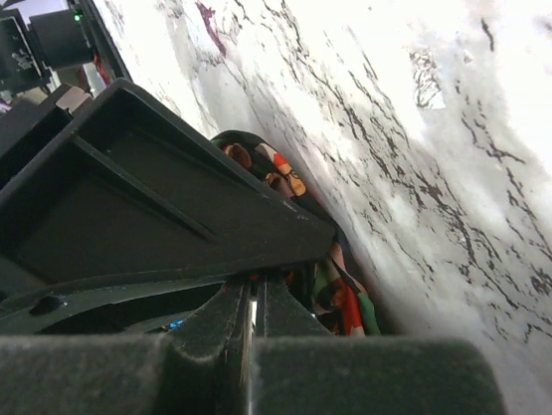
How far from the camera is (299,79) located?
0.115 meters

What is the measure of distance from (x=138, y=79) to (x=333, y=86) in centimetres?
30.0

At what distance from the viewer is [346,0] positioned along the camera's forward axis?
0.281 ft

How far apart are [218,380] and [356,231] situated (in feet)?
0.263

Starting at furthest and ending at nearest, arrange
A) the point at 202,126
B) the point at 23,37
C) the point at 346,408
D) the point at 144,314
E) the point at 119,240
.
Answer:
the point at 23,37 → the point at 202,126 → the point at 144,314 → the point at 119,240 → the point at 346,408

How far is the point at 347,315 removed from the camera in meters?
0.123

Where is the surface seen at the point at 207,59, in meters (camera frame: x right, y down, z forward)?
(-0.031, -0.067, 0.176)

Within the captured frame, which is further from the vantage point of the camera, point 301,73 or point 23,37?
point 23,37

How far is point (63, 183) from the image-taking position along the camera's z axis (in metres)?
0.109

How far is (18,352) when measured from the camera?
33 mm

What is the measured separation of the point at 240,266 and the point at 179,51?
0.475ft

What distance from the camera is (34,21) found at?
45.0cm

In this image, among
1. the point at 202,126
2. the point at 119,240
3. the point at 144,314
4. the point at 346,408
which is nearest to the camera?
the point at 346,408

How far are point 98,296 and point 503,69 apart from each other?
0.103 meters

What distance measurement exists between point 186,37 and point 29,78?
36.3 cm

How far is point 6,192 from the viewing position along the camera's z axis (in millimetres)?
96

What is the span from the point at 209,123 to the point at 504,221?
0.168 meters

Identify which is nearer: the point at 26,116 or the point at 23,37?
the point at 26,116

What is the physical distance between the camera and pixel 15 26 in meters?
0.435

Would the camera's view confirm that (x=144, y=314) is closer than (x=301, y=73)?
No

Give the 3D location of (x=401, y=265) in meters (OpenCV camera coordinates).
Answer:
(0.034, 0.016, 0.106)

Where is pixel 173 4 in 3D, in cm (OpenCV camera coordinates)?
(-4.9, -9.8, 18.9)

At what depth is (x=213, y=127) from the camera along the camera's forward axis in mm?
209
